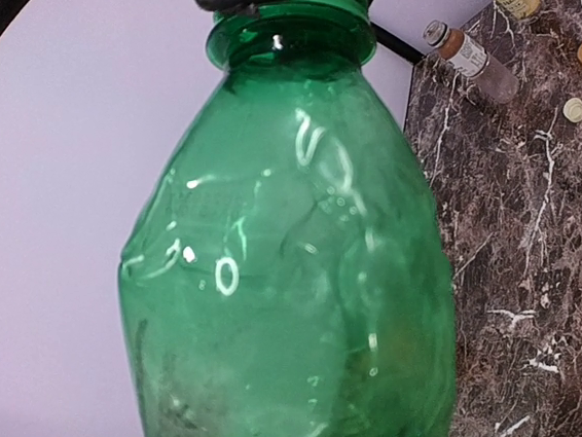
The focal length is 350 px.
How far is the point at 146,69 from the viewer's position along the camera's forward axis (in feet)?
2.050

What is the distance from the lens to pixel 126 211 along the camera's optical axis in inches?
22.37

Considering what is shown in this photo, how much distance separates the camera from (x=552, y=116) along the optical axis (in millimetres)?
366

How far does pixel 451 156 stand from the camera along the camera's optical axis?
561 millimetres

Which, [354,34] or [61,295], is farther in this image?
[61,295]

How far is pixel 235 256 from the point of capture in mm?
46

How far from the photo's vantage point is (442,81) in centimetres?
67.1

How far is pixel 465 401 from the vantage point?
34.6 cm

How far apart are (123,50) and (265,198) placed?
74.5 cm

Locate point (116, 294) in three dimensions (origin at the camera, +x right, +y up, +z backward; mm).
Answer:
(-293, -128, -536)

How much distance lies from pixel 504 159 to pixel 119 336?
26.08 inches

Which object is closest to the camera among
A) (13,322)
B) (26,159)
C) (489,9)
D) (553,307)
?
(553,307)

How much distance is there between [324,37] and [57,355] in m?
0.635

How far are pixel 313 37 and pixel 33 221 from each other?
63.3 centimetres

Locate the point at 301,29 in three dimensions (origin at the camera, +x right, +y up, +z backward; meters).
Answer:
(0.002, 0.036, -0.061)

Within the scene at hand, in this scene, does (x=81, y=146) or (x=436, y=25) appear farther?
(x=81, y=146)

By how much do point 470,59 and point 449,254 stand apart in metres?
0.286

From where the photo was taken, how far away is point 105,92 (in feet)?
1.929

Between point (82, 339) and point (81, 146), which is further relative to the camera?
point (81, 146)

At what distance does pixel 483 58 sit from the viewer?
0.418m

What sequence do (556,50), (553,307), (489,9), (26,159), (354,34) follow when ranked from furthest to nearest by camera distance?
(489,9)
(26,159)
(556,50)
(553,307)
(354,34)

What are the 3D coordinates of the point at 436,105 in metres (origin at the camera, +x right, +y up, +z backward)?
(0.302, 0.234, -0.665)

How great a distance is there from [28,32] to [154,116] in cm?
38.0
